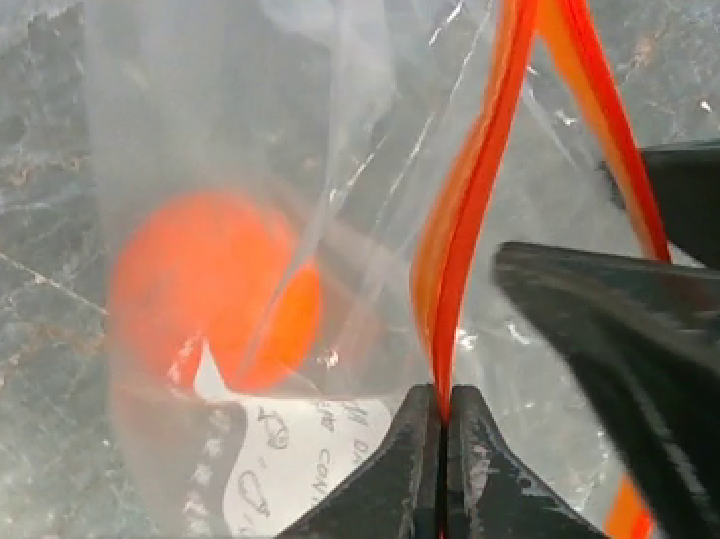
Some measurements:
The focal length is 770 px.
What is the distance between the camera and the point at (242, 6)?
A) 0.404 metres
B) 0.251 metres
A
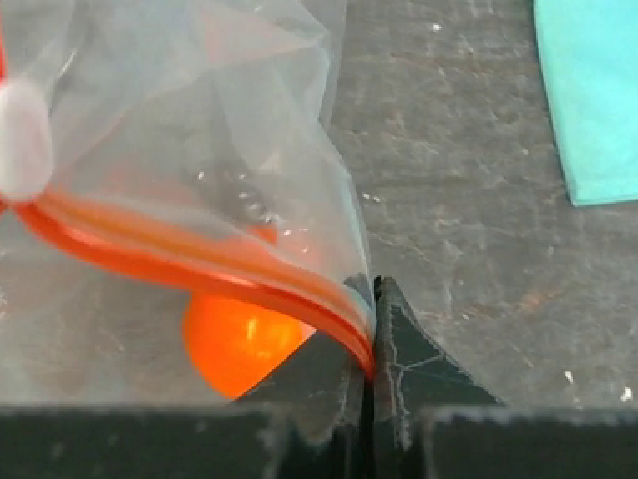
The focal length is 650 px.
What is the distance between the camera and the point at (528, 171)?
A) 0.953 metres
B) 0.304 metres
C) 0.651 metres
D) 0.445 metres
D
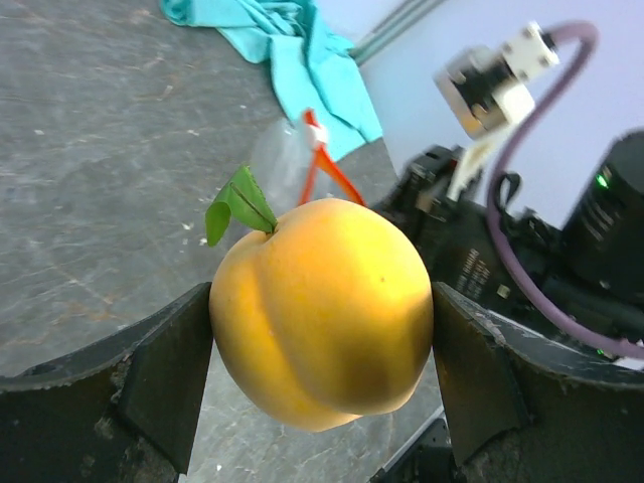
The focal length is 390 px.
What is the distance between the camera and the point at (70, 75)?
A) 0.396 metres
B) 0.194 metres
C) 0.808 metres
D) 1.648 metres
A
